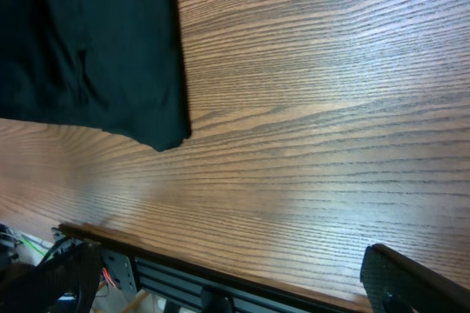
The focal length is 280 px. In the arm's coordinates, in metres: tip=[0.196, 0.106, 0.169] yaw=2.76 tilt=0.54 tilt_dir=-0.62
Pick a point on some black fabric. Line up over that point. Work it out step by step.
Black fabric: at (70, 62)
Going straight down, the gripper lands at: (336, 141)
Error right in the image ≈ -0.361 m
Error up in the image ≈ 0.066 m
Image right, in the arm's axes = (cos(yaw), sin(yaw)) = (cos(2.76), sin(2.76)) = (-0.928, 0.372)
Image up, in the arm's axes = (-sin(yaw), cos(yaw)) = (-0.372, -0.928)
Move = error right × image right + error up × image up = -0.361 × (-0.928, 0.372) + 0.066 × (-0.372, -0.928) = (0.310, -0.196) m
New position = tip + move = (0.196, 0.106) + (0.310, -0.196) = (0.506, -0.090) m
Length of the move = √(0.310² + (-0.196)²) = 0.367 m
Lined up already (within 0.02 m)? 0.367 ≥ 0.02, so no
